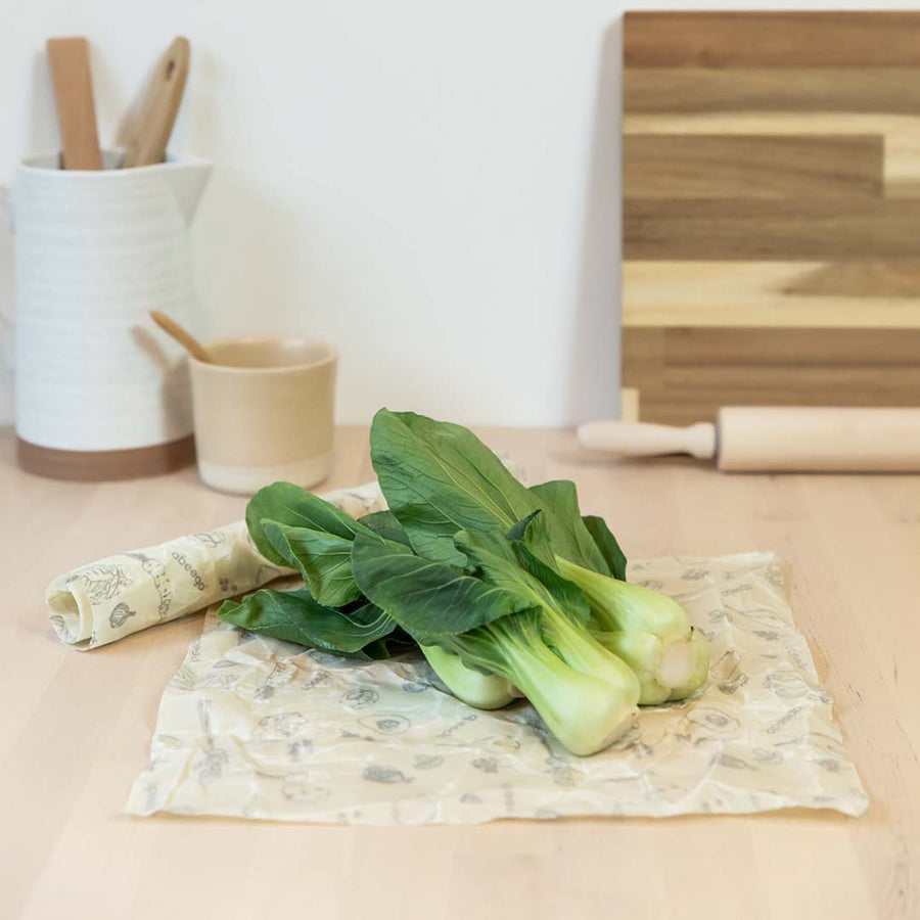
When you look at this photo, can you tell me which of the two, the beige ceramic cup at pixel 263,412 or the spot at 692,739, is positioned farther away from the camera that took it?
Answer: The beige ceramic cup at pixel 263,412 sits farther back.
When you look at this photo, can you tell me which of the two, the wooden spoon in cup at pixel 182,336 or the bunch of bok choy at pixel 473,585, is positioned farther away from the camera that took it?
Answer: The wooden spoon in cup sits farther back.
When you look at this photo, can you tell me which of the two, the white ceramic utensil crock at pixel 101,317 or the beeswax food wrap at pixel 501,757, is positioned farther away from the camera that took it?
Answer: The white ceramic utensil crock sits farther back.
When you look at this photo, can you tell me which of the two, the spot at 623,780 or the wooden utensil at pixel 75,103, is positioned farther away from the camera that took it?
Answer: The wooden utensil at pixel 75,103 sits farther back.
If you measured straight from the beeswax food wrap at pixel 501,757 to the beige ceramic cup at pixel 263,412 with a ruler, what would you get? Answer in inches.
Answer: Close to 13.7 inches.
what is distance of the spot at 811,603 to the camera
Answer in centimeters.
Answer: 113.1 centimeters from the camera.
